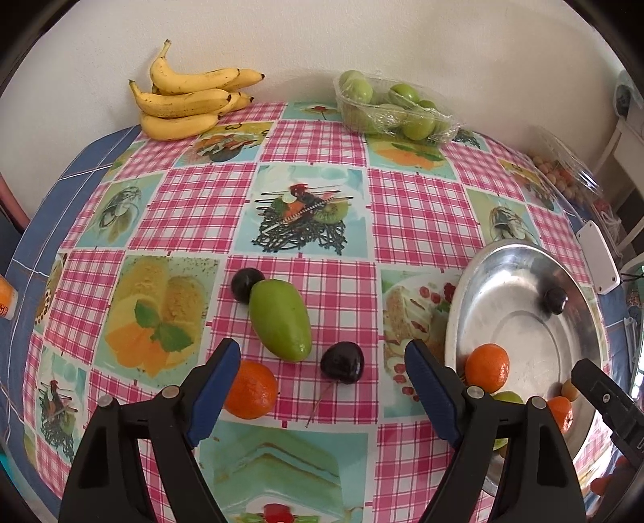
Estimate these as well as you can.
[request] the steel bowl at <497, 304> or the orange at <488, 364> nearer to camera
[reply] orange
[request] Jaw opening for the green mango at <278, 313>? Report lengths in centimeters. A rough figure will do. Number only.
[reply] 3
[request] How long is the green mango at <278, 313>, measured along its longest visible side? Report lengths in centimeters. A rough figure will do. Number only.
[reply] 5
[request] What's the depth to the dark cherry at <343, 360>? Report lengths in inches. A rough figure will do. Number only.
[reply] 6
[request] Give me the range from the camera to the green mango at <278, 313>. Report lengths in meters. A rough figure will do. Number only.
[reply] 0.14
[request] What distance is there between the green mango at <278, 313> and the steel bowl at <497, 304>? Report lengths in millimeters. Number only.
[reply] 189
